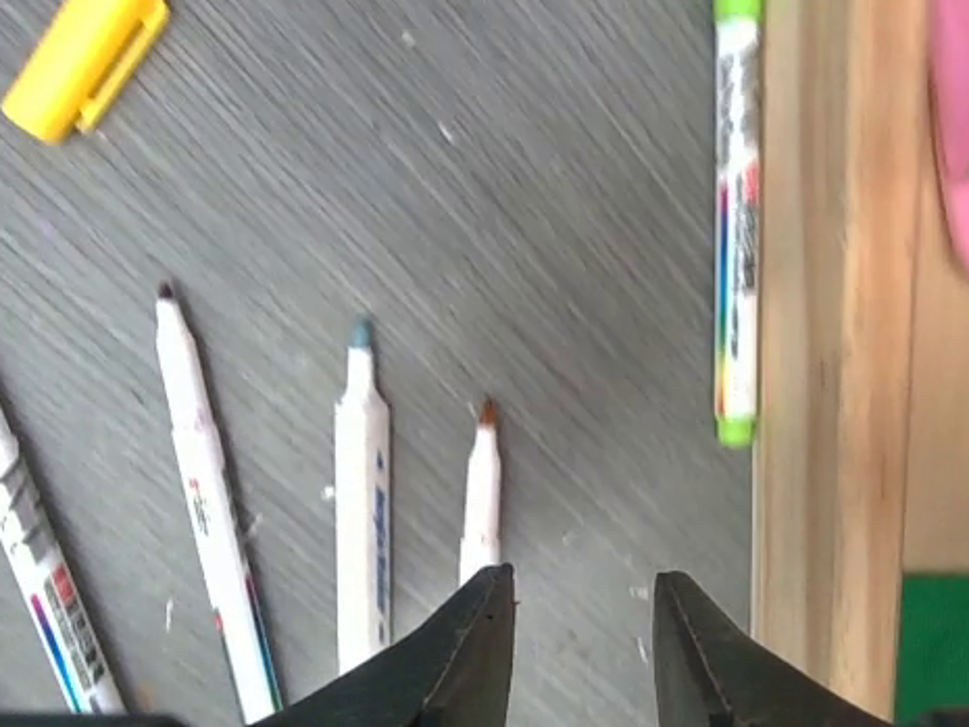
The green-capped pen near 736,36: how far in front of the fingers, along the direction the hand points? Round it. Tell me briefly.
Looks like 12 cm.
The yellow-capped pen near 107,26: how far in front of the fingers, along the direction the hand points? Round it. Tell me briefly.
Looks like 10 cm.
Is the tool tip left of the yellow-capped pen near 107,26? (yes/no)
No
